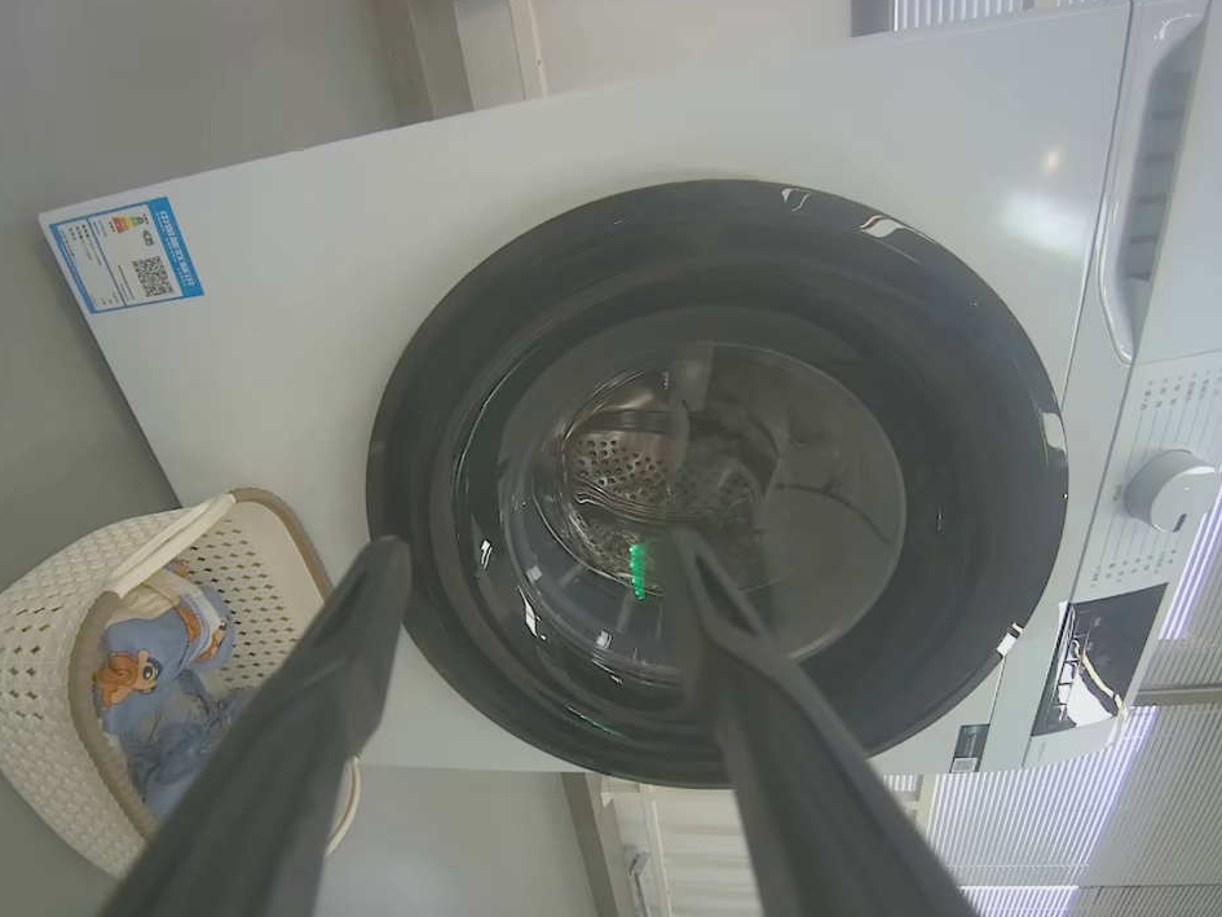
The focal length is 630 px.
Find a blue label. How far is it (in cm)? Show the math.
Location: (126, 254)
Endpoints: (114, 209), (132, 307)
Apparent size = sqrt((132 - 114)^2 + (307 - 209)^2) = 100 px
True size ≈ 6.7 cm
Distance from the camera = focal length * true size / apparent size = 630 * 6.7 / 100 = 42.2 cm
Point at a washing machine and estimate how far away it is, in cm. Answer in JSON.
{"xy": [758, 128], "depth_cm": 34.8}
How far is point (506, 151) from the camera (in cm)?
37.2
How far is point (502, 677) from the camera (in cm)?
53.2
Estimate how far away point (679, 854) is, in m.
2.045
